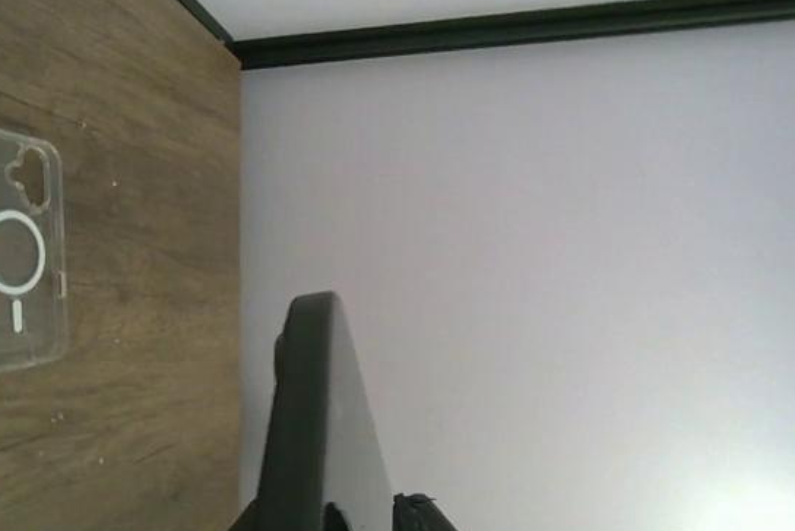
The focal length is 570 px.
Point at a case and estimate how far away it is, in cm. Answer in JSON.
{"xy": [12, 230], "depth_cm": 37.4}
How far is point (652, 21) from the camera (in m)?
0.659
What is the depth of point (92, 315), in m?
0.460
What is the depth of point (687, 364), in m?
0.678
